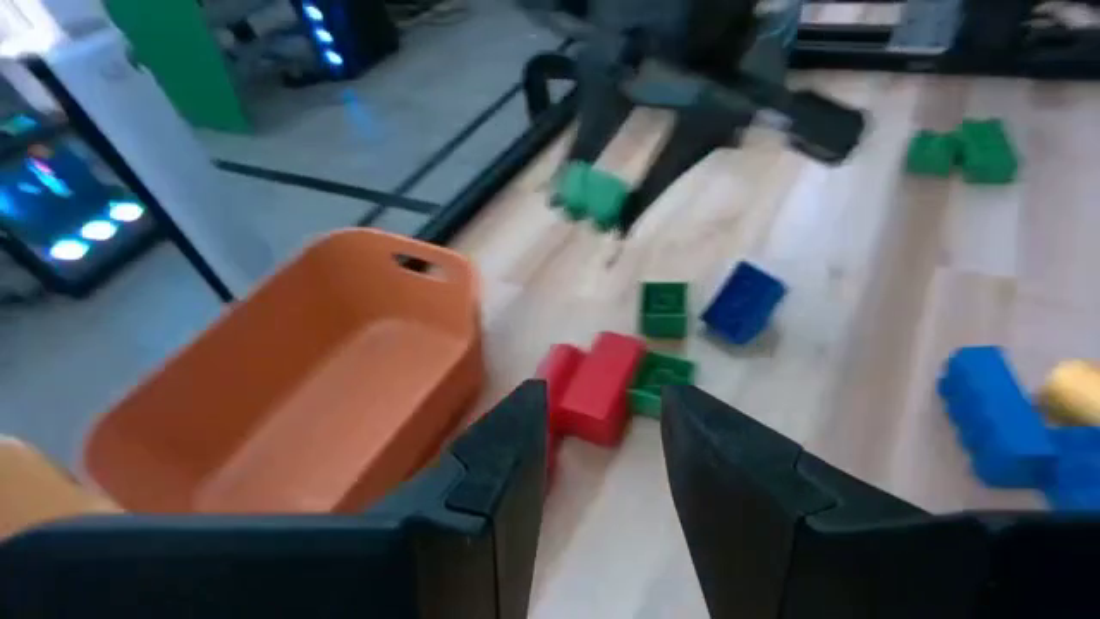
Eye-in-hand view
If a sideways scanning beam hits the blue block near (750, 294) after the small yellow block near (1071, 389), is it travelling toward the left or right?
Left

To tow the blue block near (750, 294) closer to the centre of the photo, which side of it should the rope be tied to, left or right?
Left

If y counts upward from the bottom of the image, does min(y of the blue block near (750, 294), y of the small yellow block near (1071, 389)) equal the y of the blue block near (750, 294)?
No

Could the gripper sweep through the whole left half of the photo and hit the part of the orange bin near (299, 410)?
Yes

